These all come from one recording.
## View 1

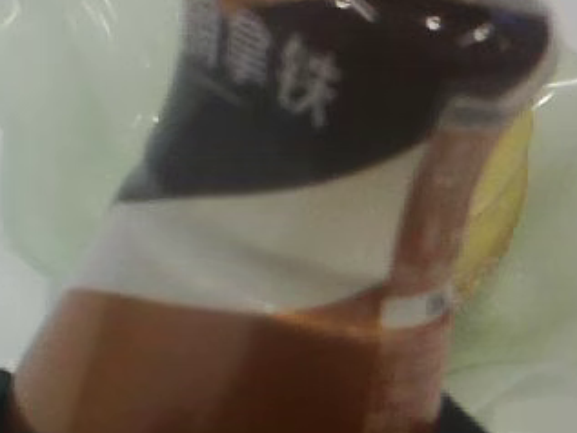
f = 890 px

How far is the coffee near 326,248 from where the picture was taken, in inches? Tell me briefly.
Roughly 3.6in from the viewpoint.

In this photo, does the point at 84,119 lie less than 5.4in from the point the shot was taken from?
No.

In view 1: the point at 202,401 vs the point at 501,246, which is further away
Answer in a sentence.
That's the point at 501,246.

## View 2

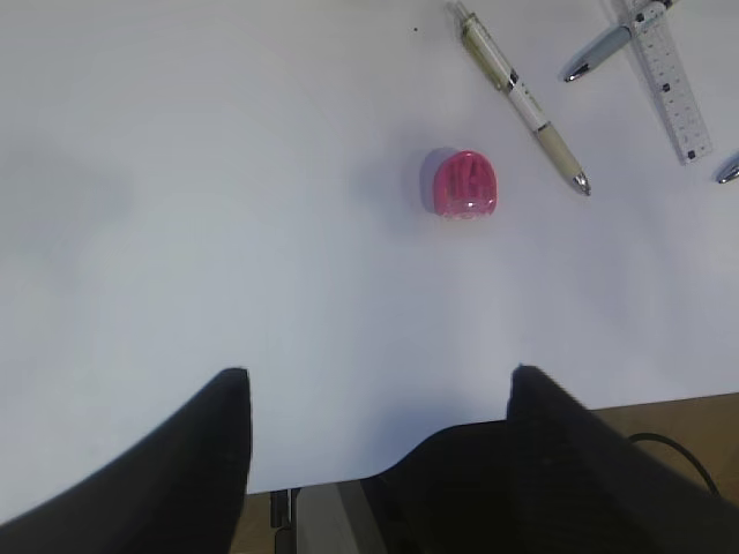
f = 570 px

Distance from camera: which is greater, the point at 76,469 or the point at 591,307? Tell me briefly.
The point at 591,307, I'd say.

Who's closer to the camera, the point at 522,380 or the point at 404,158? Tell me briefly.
The point at 522,380, by the look of it.

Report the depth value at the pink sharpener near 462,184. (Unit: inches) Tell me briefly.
13.7in, roughly.

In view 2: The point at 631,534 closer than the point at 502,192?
Yes.

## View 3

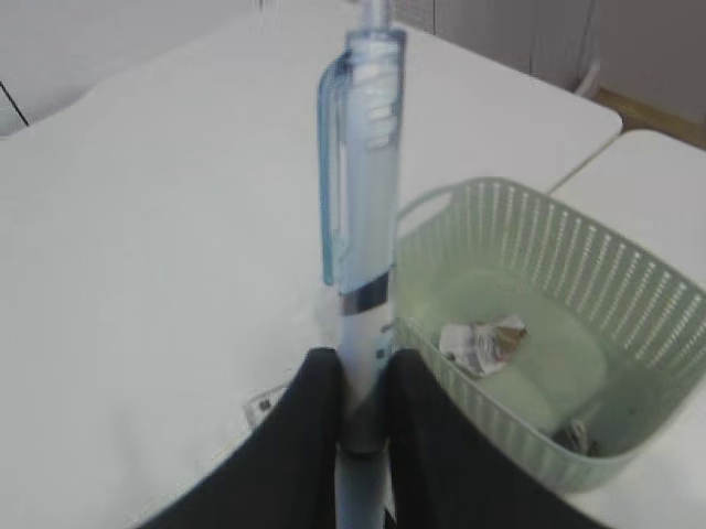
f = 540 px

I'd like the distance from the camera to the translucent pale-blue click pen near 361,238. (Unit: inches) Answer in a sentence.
I'd estimate 4.0in.

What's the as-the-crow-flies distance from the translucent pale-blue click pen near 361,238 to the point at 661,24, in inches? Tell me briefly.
Close to 69.4in.

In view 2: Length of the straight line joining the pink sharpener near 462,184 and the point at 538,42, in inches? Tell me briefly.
approx 4.5in

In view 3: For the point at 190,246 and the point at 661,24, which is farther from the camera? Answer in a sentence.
The more distant is the point at 661,24.

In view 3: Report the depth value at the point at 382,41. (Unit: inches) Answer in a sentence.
The camera is 3.6in from the point at 382,41.

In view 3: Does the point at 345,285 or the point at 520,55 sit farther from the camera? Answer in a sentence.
That's the point at 520,55.

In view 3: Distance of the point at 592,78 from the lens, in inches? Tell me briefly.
Roughly 68.5in from the viewpoint.

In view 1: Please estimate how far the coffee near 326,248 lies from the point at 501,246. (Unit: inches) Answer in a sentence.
It's about 6.5in.

